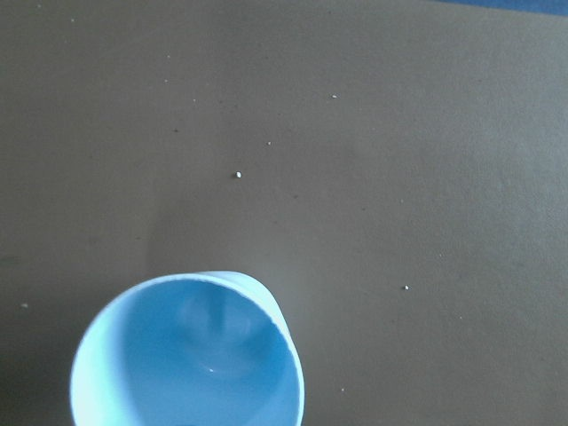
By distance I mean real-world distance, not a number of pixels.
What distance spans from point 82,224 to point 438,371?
201 millimetres

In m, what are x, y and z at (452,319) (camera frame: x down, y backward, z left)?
(0.056, -0.213, -0.087)

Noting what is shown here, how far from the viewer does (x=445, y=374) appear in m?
0.213

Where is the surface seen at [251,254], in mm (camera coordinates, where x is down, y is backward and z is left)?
(22, -215, 18)

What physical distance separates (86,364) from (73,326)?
76 millimetres

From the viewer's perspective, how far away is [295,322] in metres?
0.214

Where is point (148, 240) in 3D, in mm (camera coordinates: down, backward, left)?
(15, -215, 72)

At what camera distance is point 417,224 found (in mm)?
213

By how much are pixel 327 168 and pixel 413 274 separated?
0.233 ft

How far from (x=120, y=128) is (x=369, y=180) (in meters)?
0.134

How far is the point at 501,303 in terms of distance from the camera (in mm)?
212

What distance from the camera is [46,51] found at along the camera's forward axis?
21.7 centimetres

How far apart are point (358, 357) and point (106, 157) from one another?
169 millimetres

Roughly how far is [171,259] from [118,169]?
0.055 m

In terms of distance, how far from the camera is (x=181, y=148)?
0.215 metres

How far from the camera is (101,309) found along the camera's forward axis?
21.6 cm

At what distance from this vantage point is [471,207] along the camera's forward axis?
213 mm

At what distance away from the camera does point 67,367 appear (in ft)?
0.709
